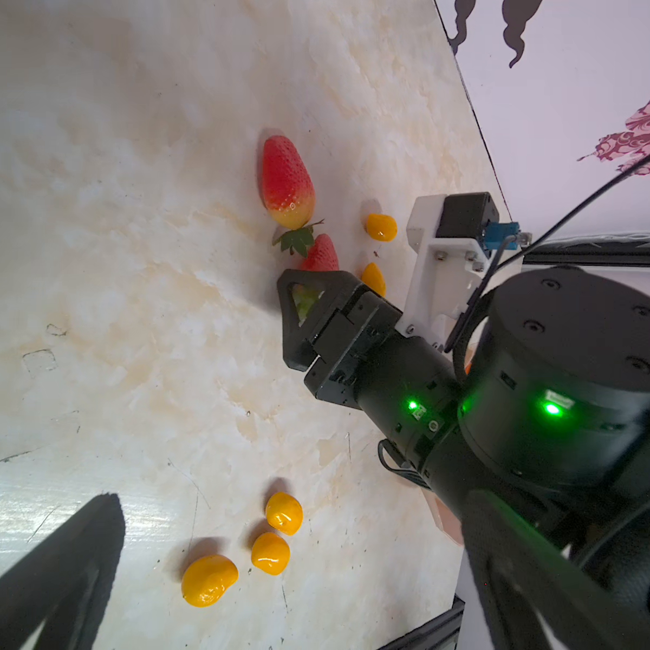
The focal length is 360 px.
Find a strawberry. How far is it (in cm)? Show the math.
Pixel: (290, 197)
Endpoints: (261, 190), (308, 175)
Apparent span = sqrt((308 - 261)^2 + (190 - 175)^2) = 49 px
True span: about 3.4 cm
Distance = focal length * true span / apparent span = 360 * 3.4 / 49 = 25.0 cm
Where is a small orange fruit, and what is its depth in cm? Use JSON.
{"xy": [210, 576], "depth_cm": 23.6}
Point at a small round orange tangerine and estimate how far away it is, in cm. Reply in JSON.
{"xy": [271, 553], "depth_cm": 28.0}
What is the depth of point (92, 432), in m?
0.20
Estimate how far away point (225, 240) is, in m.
0.24
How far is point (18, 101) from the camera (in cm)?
15.9
